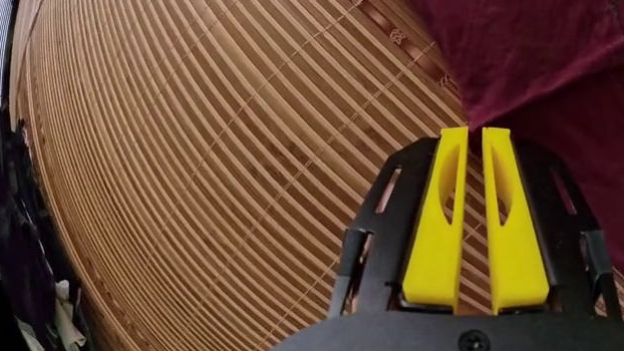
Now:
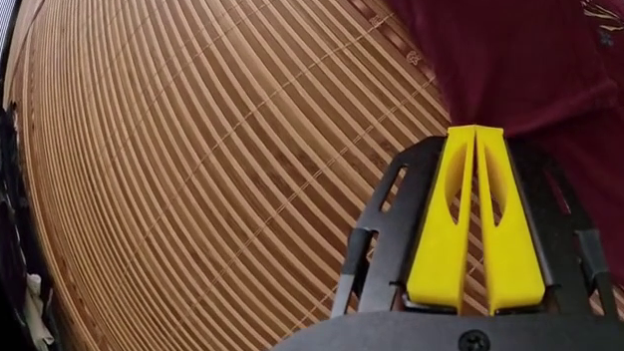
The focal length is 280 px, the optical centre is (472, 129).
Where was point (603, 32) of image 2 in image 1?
[608, 1]
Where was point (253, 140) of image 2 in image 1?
[246, 134]
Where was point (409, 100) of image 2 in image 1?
[393, 82]
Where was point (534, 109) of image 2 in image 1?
[524, 89]
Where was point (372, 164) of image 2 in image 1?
[358, 151]
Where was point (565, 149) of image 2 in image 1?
[556, 129]
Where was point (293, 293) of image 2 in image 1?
[296, 272]
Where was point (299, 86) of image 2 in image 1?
[284, 76]
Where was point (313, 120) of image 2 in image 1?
[300, 110]
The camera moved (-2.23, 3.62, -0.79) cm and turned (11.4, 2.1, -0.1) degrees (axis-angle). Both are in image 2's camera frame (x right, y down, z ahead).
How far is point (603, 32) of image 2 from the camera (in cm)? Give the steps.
In image 1: (608, 1)
Lens distortion: too large to triangulate
Depth by eye ≈ 33.3 cm
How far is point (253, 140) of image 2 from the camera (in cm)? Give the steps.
In image 1: (246, 134)
Lens distortion: too large to triangulate
Depth by eye ≈ 20.9 cm
